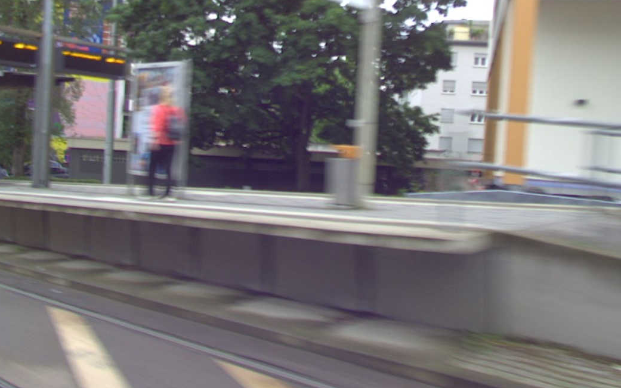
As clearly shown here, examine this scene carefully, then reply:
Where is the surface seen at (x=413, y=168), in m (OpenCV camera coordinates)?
(4.85, -1.21, 28.44)

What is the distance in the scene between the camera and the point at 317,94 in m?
19.6

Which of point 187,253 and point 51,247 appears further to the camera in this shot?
point 51,247

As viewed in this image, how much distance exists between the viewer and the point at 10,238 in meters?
8.45

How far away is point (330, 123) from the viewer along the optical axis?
3052 centimetres

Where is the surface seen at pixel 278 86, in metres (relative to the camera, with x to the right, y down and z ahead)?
(-1.14, -3.72, 20.87)

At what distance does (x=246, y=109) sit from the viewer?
22.8 meters

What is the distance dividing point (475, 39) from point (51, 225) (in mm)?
54750

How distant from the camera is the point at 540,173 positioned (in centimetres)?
1720

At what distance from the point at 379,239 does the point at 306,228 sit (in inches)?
77.8

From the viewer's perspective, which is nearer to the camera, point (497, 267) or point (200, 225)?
point (497, 267)

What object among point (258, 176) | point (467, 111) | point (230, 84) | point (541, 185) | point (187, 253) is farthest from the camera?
point (467, 111)

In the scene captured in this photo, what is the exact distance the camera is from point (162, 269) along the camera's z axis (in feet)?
23.9

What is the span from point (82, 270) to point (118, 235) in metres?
0.74

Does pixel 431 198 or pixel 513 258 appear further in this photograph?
pixel 431 198

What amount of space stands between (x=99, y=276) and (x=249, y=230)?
2.31 m

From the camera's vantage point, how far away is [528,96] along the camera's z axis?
14.4 meters

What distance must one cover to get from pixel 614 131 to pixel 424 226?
10.4m

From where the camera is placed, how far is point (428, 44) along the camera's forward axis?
78.7 ft

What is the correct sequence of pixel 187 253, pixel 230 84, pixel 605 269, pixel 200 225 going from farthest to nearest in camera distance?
1. pixel 230 84
2. pixel 200 225
3. pixel 187 253
4. pixel 605 269

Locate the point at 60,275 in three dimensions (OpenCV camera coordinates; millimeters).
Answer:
(-3758, 1192, 8895)

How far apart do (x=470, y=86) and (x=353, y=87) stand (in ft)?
91.0

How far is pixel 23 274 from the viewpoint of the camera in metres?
9.68
